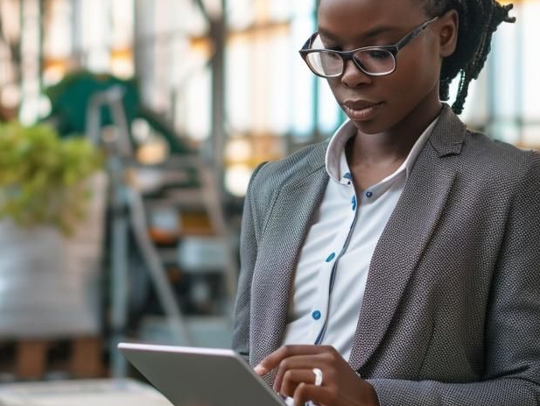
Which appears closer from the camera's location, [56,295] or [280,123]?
[56,295]

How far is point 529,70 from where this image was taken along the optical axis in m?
14.1

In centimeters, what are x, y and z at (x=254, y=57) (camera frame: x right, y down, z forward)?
(-22, -199, 1782)

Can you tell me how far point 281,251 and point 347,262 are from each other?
0.10 m

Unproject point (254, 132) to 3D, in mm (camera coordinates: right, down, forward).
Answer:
(-220, -963, 17882)

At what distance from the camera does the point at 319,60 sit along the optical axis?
1731 mm

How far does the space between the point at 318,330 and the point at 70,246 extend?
5.57 m

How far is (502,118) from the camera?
14.2 metres

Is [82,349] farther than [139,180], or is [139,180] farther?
[139,180]

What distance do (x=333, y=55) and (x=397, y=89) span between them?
0.10 metres

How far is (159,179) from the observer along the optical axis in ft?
30.2

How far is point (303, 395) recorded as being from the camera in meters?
1.53

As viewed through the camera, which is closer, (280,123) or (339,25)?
(339,25)

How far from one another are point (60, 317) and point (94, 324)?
10.1 inches

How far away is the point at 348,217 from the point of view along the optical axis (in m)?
1.81

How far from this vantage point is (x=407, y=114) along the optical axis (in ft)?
5.79

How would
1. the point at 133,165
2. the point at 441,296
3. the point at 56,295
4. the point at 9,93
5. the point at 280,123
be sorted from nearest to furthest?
the point at 441,296 < the point at 56,295 < the point at 133,165 < the point at 280,123 < the point at 9,93

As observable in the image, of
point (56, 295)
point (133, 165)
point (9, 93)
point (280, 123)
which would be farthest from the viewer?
point (9, 93)

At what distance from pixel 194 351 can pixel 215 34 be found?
15.7 m

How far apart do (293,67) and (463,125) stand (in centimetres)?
1551

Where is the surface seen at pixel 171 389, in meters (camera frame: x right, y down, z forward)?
(-0.13, 0.25, 1.70)

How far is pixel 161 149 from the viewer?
20.1 meters

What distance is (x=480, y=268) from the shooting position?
168 cm
